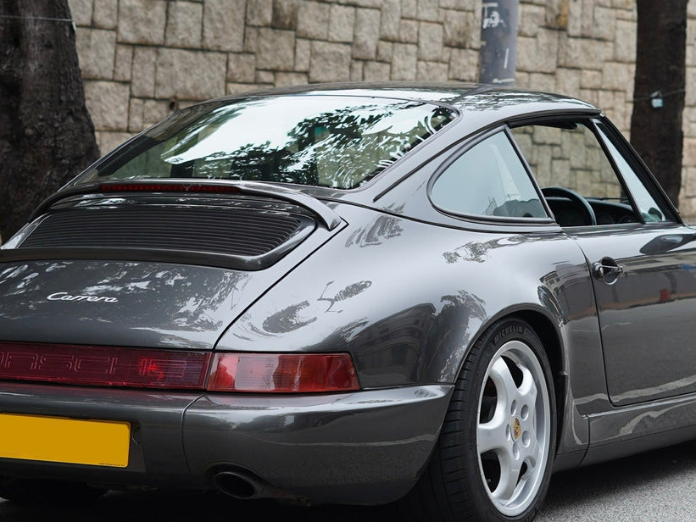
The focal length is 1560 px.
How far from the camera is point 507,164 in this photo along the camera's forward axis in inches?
203

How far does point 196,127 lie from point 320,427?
5.25 feet

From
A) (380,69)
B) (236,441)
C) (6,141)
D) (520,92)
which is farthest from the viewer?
(380,69)

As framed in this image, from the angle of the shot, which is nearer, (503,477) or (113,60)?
(503,477)

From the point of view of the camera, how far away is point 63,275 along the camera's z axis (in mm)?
4472

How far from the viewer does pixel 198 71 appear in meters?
14.1

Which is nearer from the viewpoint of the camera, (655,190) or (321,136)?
(321,136)

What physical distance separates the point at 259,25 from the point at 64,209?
992 cm

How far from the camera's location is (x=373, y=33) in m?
16.0

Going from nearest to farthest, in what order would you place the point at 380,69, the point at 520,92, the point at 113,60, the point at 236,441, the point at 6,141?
the point at 236,441
the point at 520,92
the point at 6,141
the point at 113,60
the point at 380,69

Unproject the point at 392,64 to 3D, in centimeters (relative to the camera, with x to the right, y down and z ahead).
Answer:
(47, -204, 1628)

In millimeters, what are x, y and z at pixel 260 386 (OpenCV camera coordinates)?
(-228, 329, 4076)

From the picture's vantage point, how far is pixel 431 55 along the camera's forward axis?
16.8 metres

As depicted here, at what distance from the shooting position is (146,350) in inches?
163

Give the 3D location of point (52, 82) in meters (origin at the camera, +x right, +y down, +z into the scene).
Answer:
(-1.57, -0.95, 8.37)

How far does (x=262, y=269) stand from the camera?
429 centimetres

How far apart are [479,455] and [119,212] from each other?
51.1 inches

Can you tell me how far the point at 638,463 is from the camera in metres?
6.31

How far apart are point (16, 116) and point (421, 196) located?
13.6ft

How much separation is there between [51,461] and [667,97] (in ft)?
31.6

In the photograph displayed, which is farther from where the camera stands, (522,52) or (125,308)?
(522,52)

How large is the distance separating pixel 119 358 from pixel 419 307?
2.78 ft

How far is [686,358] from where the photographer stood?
567cm
